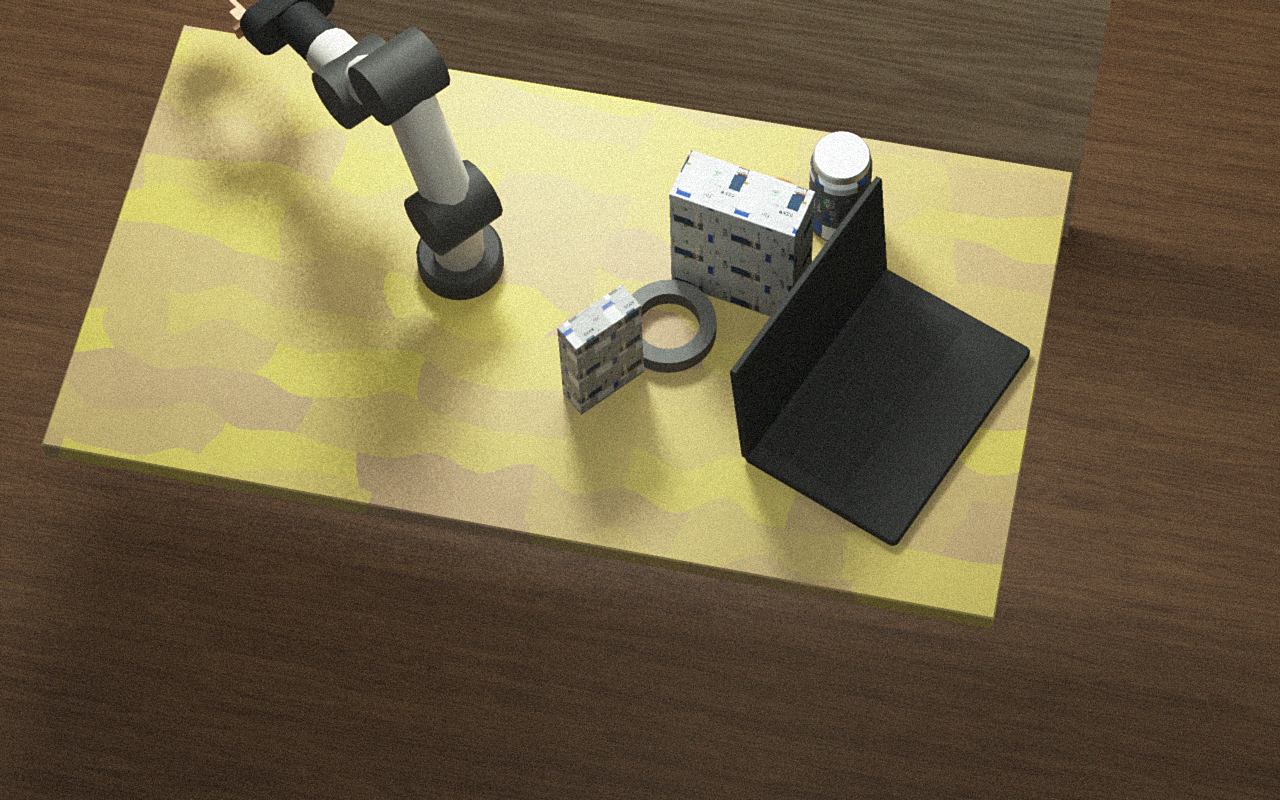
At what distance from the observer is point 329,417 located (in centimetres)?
380.4

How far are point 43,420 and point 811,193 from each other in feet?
4.653

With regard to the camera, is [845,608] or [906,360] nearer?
[906,360]

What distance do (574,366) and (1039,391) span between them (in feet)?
3.616

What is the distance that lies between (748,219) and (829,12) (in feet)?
2.448

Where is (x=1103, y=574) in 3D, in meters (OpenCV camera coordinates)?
(0.645, 0.243, 4.453)

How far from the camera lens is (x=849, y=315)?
3830 mm

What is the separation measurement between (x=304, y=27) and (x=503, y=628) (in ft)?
3.299

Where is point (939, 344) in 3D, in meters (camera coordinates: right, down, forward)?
(0.357, -0.066, 3.818)

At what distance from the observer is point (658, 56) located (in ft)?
14.851

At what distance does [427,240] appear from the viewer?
3.793 m

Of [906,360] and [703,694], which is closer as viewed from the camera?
[906,360]

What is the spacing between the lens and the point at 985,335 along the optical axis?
12.544 feet

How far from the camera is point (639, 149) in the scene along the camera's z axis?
3974mm

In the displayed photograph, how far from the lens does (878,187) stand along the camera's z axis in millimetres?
3714

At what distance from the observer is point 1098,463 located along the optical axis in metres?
4.536

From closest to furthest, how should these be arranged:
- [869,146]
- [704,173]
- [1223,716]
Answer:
[704,173]
[869,146]
[1223,716]
